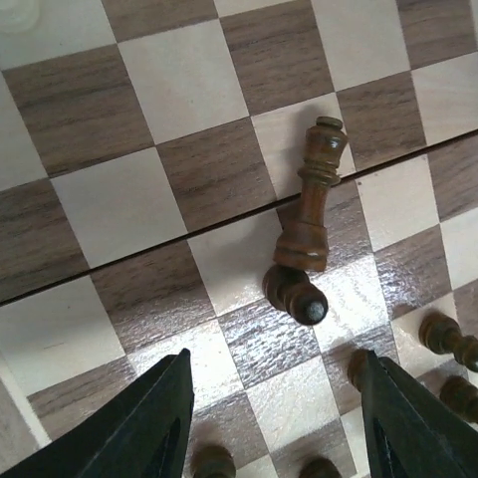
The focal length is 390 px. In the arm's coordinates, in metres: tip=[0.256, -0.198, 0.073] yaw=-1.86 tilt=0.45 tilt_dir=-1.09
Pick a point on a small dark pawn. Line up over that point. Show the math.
Small dark pawn: pixel (439, 331)
Where the gripper would land: (241, 322)
Offset right in the image ≈ 0.077 m
Offset up in the image ≈ -0.009 m
Image right, in the arm's axes = (cos(yaw), sin(yaw)) = (cos(-1.86), sin(-1.86)) = (-0.285, -0.958)
Image up, in the arm's axes = (-sin(yaw), cos(yaw)) = (0.958, -0.285)
Move = offset right · image right + offset up · image up = 0.077 · (-0.285, -0.958) + (-0.009) · (0.958, -0.285) = (-0.031, -0.071) m
Goal = tip + move = (0.256, -0.198) + (-0.031, -0.071) = (0.225, -0.269) m
Distance to move = √((-0.031)² + (-0.071)²) = 0.077 m
Lined up before moving (within 0.02 m)? 0.077 ≥ 0.02, so no
